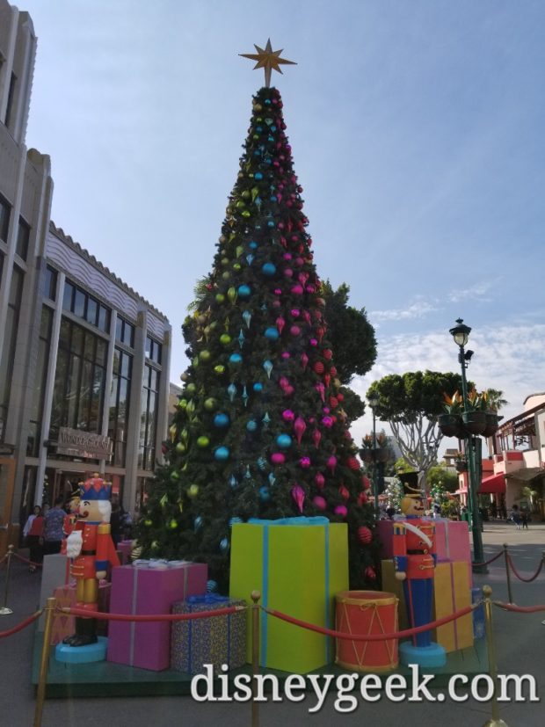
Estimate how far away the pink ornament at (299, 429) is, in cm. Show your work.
Edges: (299, 416), (301, 441)
Actual size ≈ 34.8 cm
Size in pixels = √((301 - 299)² + (441 - 416)²) = 25 px
Focal length ≈ 540 px
Distance = focal length × actual size / size in pixels = 540 × 34.8 / 25 = 751.7 cm
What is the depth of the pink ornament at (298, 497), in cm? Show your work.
Edges: (293, 487), (303, 511)
Actual size ≈ 34.4 cm
Size in pixels = √((303 - 293)² + (511 - 487)²) = 26 px
Distance = focal length × actual size / size in pixels = 540 × 34.4 / 26 = 714.5 cm
